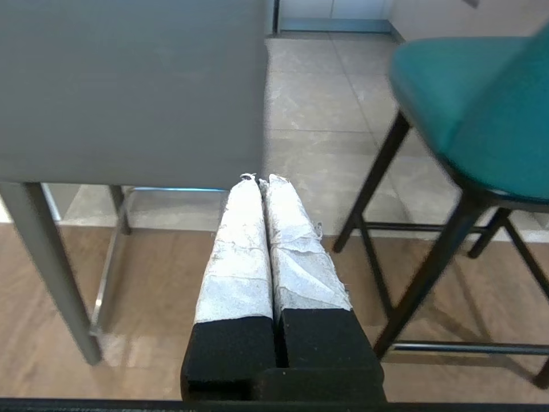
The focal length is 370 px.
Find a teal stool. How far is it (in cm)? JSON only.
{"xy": [494, 92], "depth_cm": 42.2}
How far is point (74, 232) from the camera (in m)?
1.185
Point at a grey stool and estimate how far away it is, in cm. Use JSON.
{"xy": [103, 90], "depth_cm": 41.0}
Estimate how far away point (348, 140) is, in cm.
155.8
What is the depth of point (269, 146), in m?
1.529
